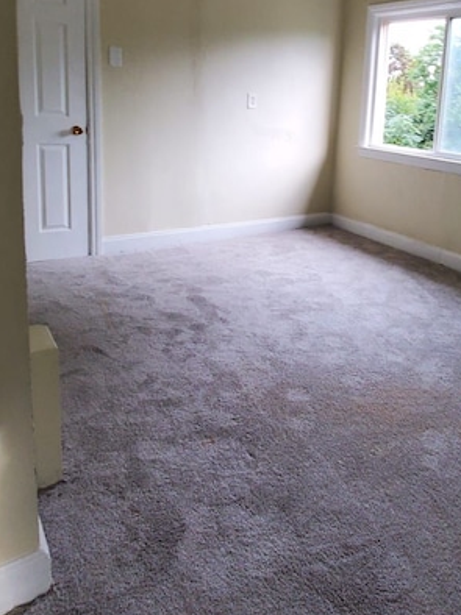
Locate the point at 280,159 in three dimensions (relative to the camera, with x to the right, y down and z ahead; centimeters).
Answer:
(43, -127, 458)

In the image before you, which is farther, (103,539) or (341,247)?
(341,247)

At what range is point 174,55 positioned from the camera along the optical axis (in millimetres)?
3860

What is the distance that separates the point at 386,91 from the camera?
14.1ft

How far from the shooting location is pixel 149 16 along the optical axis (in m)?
3.69

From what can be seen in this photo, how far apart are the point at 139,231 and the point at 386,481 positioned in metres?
2.88

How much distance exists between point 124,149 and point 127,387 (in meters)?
2.09

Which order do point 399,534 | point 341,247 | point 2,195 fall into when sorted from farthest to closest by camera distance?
point 341,247 → point 399,534 → point 2,195

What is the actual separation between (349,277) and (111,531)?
2376mm

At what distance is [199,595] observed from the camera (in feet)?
5.07

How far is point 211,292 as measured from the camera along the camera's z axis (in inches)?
136

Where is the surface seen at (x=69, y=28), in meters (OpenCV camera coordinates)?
(-1.03, -1.81, 3.53)

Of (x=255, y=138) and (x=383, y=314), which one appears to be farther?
(x=255, y=138)

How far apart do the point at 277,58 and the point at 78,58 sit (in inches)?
60.2

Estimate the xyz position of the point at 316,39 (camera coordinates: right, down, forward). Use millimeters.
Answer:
(713, -2278, 4330)

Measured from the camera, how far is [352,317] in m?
3.08

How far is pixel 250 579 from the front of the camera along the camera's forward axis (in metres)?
1.57

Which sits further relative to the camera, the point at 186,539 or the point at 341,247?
the point at 341,247

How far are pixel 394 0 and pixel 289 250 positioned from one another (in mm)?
2143

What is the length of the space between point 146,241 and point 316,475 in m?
2.73

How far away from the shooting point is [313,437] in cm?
210

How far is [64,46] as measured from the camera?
11.7ft

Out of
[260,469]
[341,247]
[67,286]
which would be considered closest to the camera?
[260,469]
